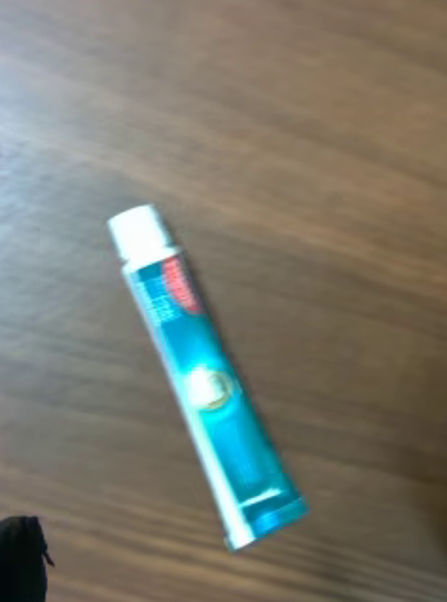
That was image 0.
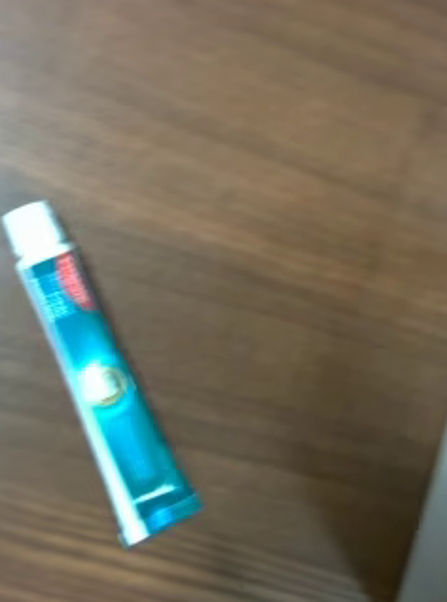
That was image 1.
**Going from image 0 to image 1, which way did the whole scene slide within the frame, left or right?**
left

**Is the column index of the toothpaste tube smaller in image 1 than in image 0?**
yes

